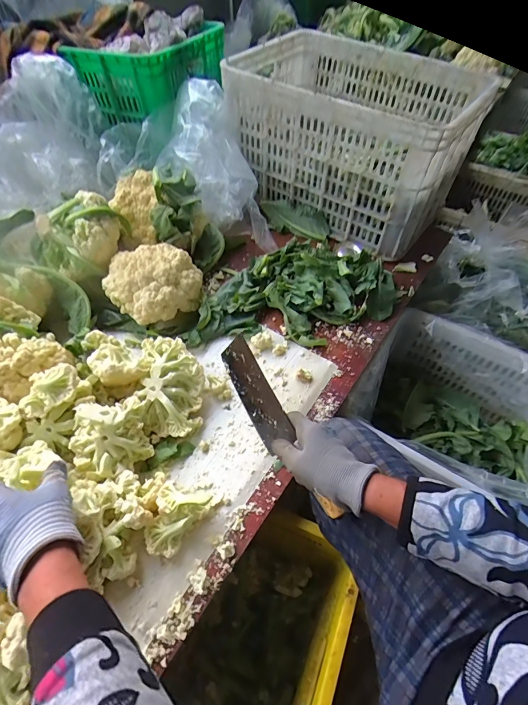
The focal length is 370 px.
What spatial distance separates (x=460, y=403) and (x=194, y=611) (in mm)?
672

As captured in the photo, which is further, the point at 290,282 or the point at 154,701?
the point at 290,282

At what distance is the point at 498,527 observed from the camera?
334mm

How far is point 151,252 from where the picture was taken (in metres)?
0.66

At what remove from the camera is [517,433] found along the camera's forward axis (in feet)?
2.50

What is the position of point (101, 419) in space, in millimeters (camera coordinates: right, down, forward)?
(-218, 90, 489)

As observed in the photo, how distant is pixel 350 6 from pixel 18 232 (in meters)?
1.09

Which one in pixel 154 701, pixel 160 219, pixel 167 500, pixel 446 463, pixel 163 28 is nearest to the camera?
pixel 154 701

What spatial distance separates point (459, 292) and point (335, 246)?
0.29 metres

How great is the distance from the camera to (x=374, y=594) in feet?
1.38

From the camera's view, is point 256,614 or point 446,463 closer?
point 446,463

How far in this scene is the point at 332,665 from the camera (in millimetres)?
463

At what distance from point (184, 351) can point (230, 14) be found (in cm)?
117.1

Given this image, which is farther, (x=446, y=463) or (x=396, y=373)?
(x=396, y=373)

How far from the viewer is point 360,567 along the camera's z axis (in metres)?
0.45

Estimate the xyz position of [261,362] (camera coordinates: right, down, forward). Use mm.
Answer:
(-5, 18, 662)

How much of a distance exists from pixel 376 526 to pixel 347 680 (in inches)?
16.62

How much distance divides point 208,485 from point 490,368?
0.62 meters

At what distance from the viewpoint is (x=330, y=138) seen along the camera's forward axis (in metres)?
0.65

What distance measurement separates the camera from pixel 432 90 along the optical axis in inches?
24.44

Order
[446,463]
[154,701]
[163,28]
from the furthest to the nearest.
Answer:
1. [163,28]
2. [446,463]
3. [154,701]

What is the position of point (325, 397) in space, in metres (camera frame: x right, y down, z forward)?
(0.105, 0.077, 0.625)

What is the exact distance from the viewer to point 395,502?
383mm
